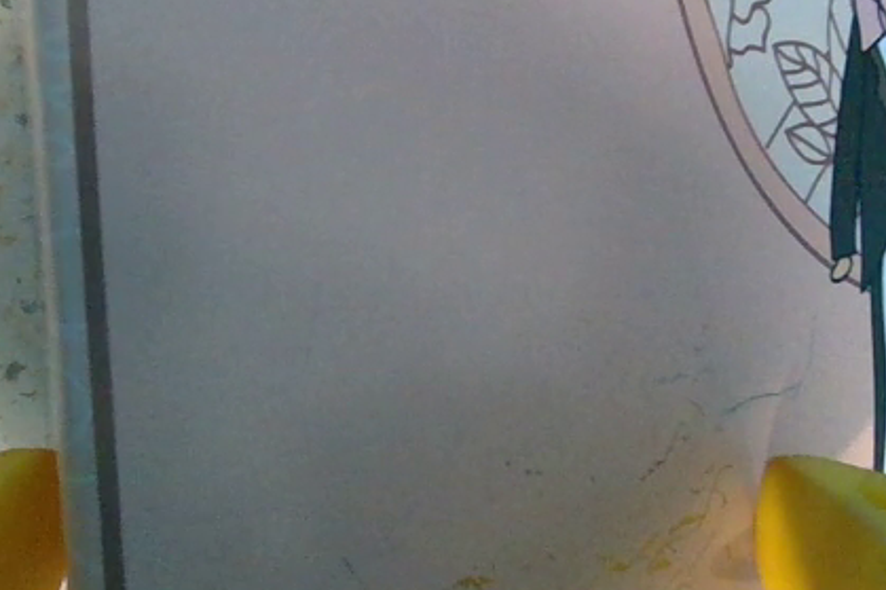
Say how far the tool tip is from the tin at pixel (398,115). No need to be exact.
The fingertips are 4 cm from the tin at pixel (398,115).
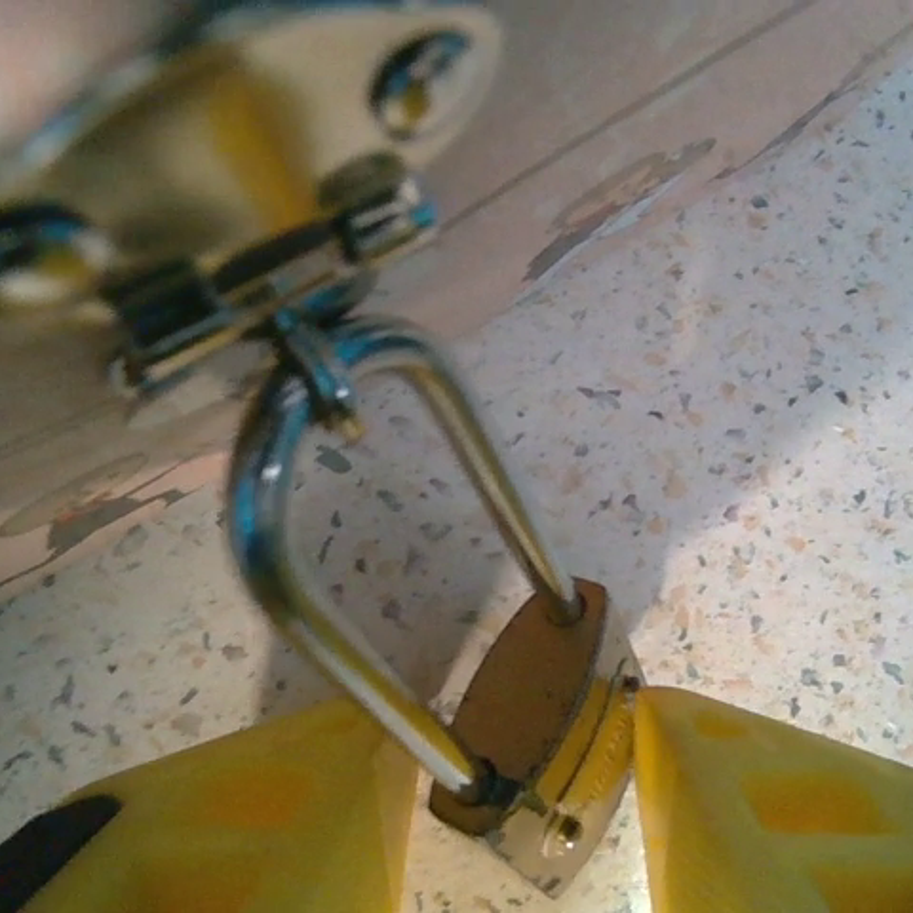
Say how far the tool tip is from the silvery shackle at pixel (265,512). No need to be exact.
The fingertips are 6 cm from the silvery shackle at pixel (265,512).
